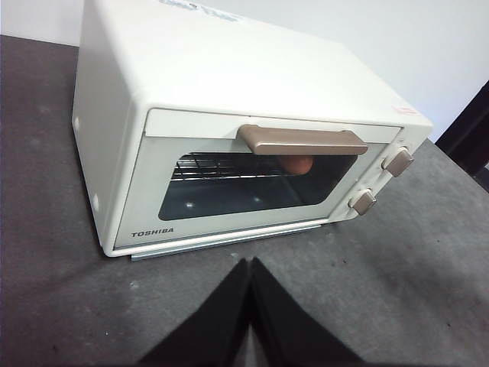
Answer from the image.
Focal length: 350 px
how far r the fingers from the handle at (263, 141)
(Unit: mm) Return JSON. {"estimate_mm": 157}
